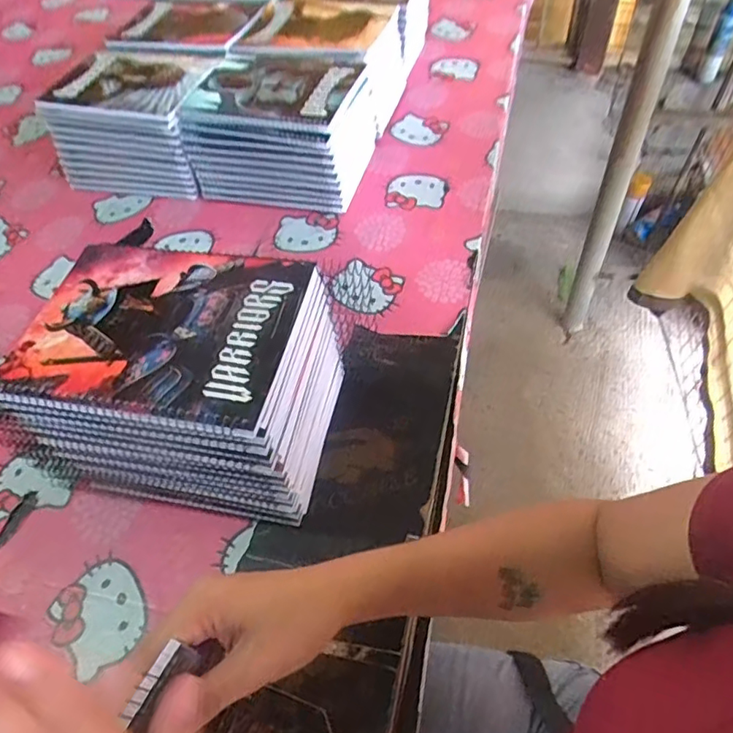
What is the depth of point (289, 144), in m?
0.666
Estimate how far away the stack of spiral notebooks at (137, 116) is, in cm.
76.5
